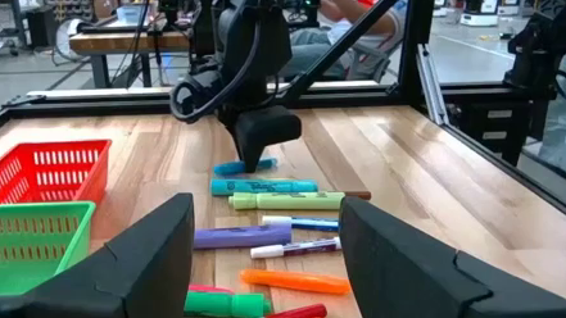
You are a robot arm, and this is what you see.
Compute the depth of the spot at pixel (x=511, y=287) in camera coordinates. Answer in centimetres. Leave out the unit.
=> 6.7
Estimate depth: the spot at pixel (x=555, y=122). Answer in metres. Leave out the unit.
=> 2.589
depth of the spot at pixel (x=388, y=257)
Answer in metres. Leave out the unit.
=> 0.084
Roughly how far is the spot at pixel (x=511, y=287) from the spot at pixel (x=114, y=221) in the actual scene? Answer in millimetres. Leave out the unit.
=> 415
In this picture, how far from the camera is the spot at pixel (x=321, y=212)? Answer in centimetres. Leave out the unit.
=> 45.4
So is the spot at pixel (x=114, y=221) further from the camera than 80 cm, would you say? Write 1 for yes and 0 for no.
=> 0
